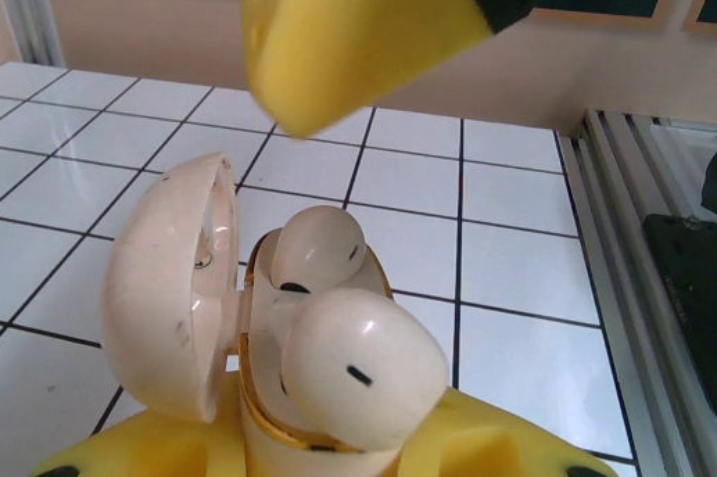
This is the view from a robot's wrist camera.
[request] Would the lid need to be nudged right or left to be horizontally centred in the image?
[reply] Right.
[request] Going by the image alone, is the tiny pale earbud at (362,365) on the right or the left of the lid?
[reply] Right.
[request] Is the tiny pale earbud slimmer than 4.1cm? Answer yes or no.
[reply] Yes.
